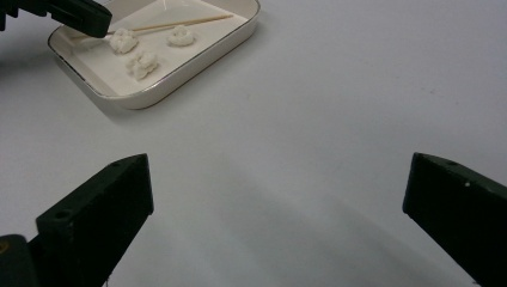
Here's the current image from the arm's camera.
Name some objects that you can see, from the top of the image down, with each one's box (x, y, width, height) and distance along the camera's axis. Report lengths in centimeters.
white tray: [48, 0, 211, 109], 21.6 cm
wooden stick: [74, 14, 159, 25], 24.4 cm
white cotton ball: [167, 25, 28, 22], 21.8 cm
white cotton ball: [110, 29, 29, 25], 22.1 cm
white cotton ball: [126, 51, 32, 29], 20.0 cm

